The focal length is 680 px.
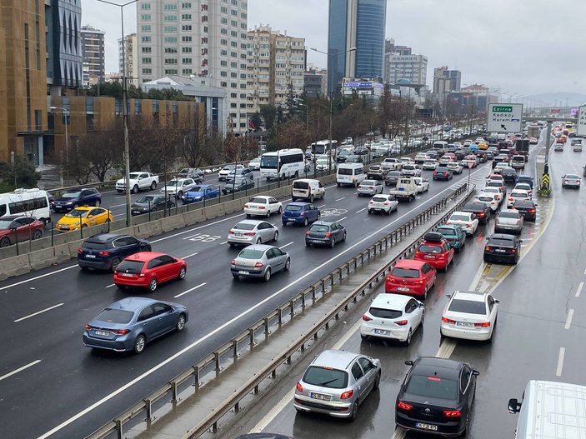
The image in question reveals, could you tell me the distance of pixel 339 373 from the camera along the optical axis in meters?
14.1

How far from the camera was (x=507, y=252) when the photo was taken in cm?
3056

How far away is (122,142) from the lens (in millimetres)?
64000

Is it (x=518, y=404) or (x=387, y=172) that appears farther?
(x=387, y=172)

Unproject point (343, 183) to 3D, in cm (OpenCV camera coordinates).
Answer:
(455, -326, 6166)

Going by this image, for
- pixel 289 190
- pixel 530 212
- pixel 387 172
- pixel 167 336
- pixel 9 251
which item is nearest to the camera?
pixel 167 336

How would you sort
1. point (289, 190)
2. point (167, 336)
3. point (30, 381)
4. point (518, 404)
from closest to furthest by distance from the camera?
point (518, 404) → point (30, 381) → point (167, 336) → point (289, 190)

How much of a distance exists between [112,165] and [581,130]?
1636 inches

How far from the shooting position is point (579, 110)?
58.8 meters

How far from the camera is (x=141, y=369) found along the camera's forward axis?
17.3 metres

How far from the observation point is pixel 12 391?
1582 centimetres

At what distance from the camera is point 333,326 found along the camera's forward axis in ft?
69.2

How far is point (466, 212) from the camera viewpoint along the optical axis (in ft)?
128

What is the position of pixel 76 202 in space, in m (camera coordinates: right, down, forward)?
(-14.28, -1.15, 44.66)

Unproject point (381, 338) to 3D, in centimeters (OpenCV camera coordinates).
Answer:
(251, 338, 1923)

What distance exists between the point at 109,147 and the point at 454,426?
53305 millimetres

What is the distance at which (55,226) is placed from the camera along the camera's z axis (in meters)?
38.0

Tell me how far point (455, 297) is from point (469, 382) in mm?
6319

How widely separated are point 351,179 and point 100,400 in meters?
47.6

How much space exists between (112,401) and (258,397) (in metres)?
3.30

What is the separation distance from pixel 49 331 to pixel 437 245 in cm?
1633

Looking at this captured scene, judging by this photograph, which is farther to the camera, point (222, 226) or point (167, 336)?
point (222, 226)
